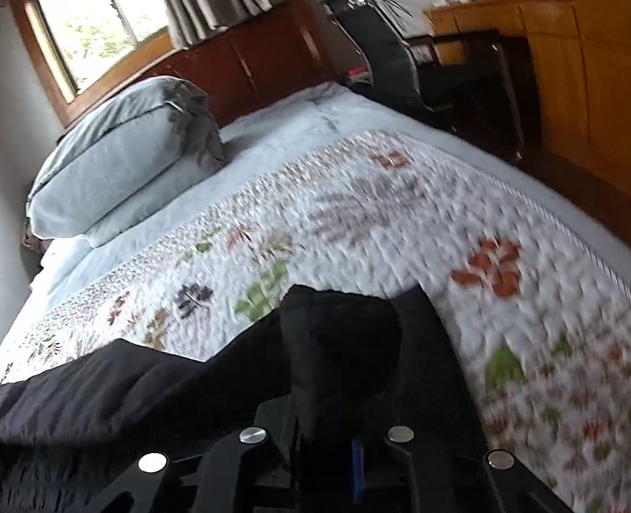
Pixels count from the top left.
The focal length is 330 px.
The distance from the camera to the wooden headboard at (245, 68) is 173.3 cm.
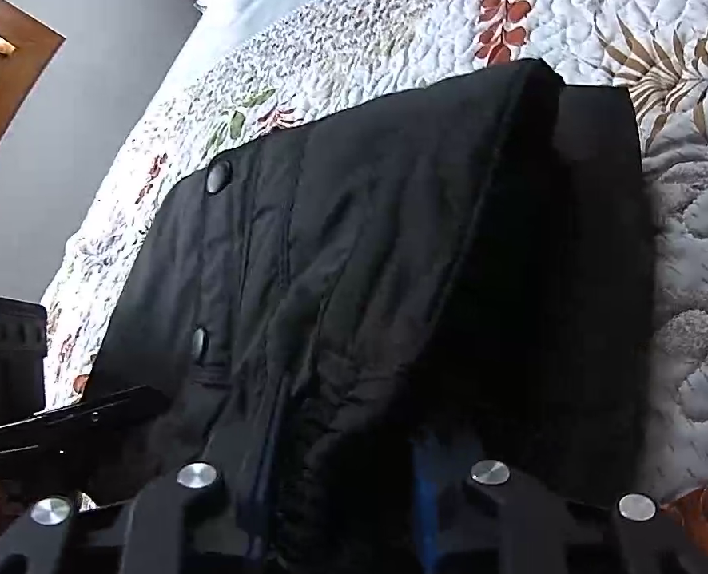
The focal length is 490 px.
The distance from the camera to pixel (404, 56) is 38.7 cm.
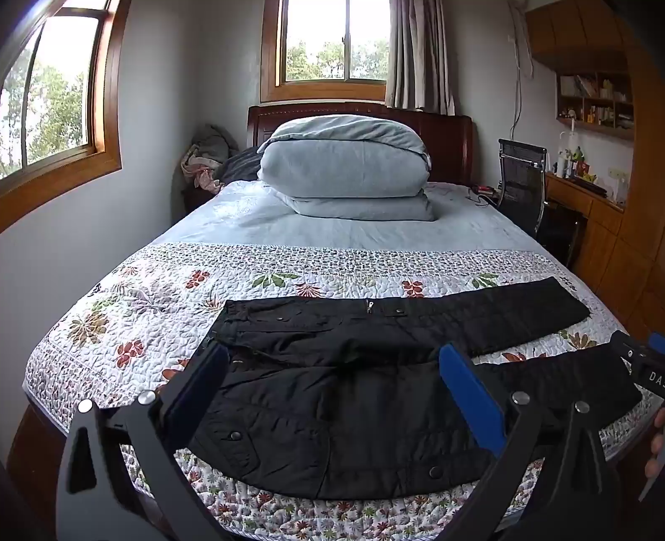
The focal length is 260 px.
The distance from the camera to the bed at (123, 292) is 58.1 cm.
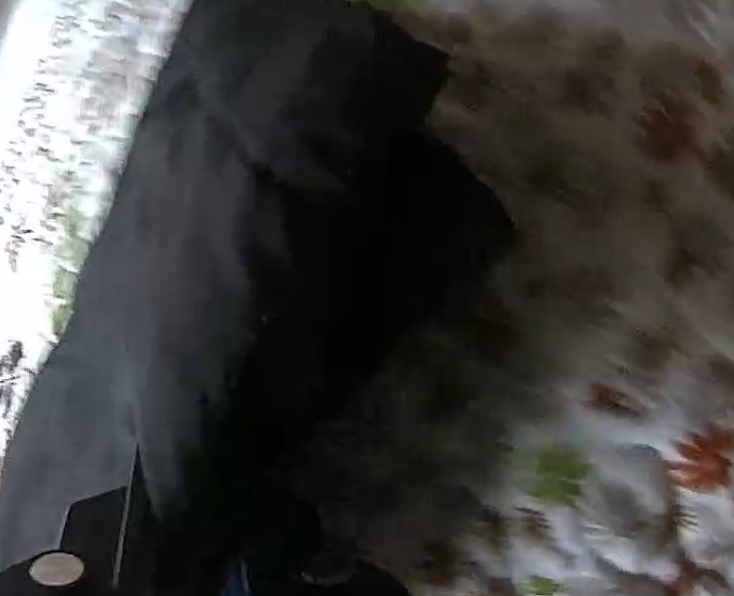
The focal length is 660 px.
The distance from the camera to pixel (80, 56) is 49.3 cm.
